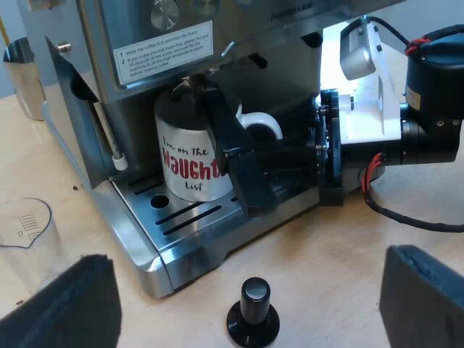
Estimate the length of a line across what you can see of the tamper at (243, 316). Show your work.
Physical size: about 4.6 cm
Endpoints: (227, 321), (273, 307)
Size in pixels = sqrt((273 - 227)^2 + (321 - 307)^2) = 48 px
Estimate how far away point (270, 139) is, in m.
0.423
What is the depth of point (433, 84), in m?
0.347
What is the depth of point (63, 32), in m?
0.299
